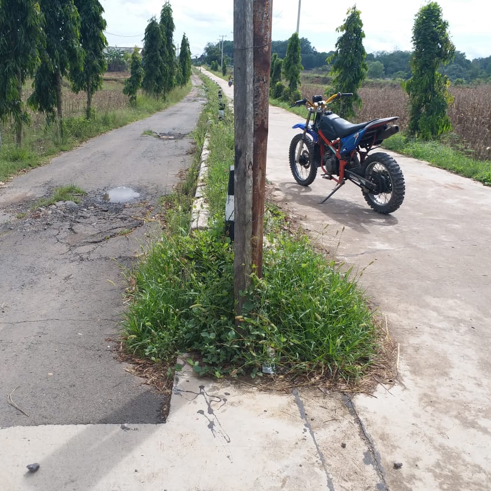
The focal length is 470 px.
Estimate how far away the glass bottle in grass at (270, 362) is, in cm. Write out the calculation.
Edge pixels: (269, 346), (269, 374)
True span ≈ 18.0 cm
Apparent span = 374 - 346 = 28 px
Distance from the camera = focal length · true span / apparent span = 470 · 18.0 / 28 = 302.1 cm
